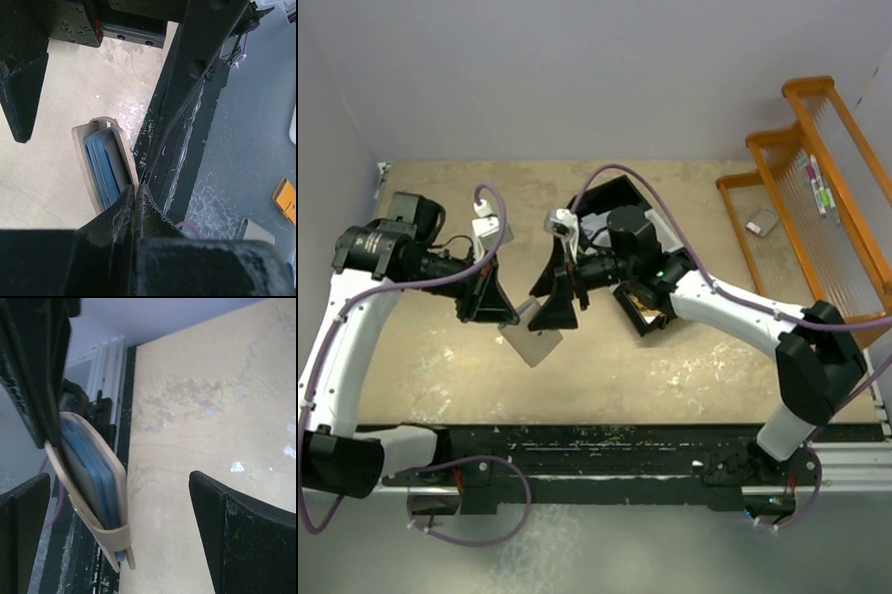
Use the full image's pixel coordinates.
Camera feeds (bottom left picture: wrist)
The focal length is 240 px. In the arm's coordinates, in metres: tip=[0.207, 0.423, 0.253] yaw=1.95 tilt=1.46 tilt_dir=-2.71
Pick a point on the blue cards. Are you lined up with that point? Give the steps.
Blue cards: at (101, 467)
Going straight down, the gripper lands at: (118, 474)
Gap right in the image: about 0.001 m
Gap up in the image: about -0.005 m, ignoring height (the point only appears above the landing spot because of the viewpoint)
Image right, in the arm's axes = (cos(yaw), sin(yaw)) = (cos(1.95), sin(1.95)) = (-0.370, 0.929)
Image up, in the arm's axes = (-sin(yaw), cos(yaw)) = (-0.929, -0.370)
Move = gap right * image right + gap up * image up = 0.001 * (-0.370, 0.929) + (-0.005) * (-0.929, -0.370) = (0.004, 0.003) m
Target = tip + move = (0.207, 0.423) + (0.004, 0.003) = (0.211, 0.426) m
Length of the move = sqrt(0.004^2 + 0.003^2) = 0.005 m
Lined up (within 0.02 m)? 0.005 < 0.02, so yes
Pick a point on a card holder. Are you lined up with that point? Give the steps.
Card holder: at (104, 537)
Going straight down, the gripper lands at: (118, 474)
Gap right in the image: about -0.014 m
Gap up in the image: about -0.034 m
Image right, in the arm's axes = (cos(yaw), sin(yaw)) = (cos(1.95), sin(1.95)) = (-0.370, 0.929)
Image up, in the arm's axes = (-sin(yaw), cos(yaw)) = (-0.929, -0.370)
Move = gap right * image right + gap up * image up = -0.014 * (-0.370, 0.929) + (-0.034) * (-0.929, -0.370) = (0.037, 0.000) m
Target = tip + move = (0.207, 0.423) + (0.037, 0.000) = (0.244, 0.423) m
Length of the move = sqrt(0.037^2 + 0.000^2) = 0.037 m
Lined up (within 0.02 m)? 0.037 >= 0.02, so no
